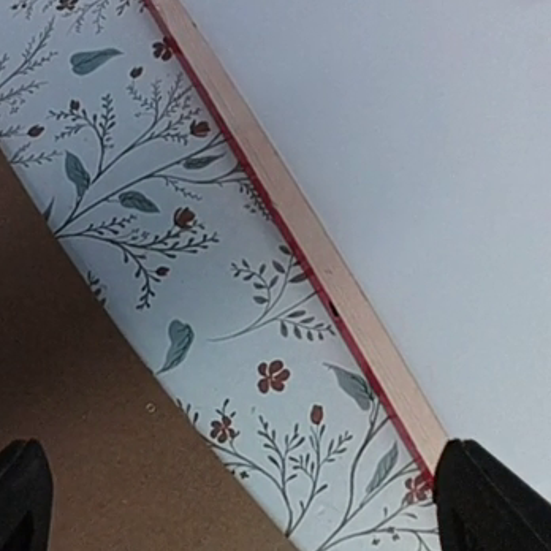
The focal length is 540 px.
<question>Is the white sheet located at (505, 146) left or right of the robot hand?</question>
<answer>right</answer>
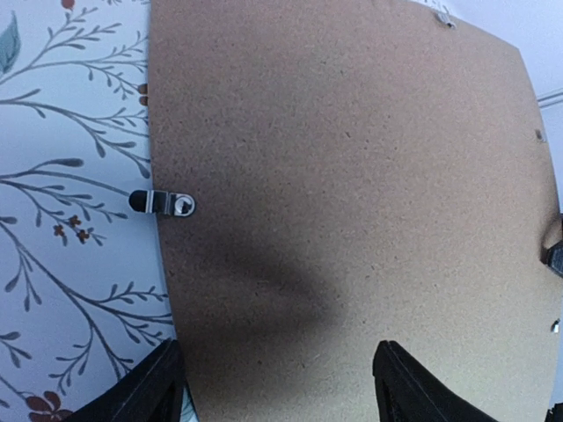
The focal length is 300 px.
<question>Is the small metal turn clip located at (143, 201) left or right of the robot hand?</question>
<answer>left</answer>
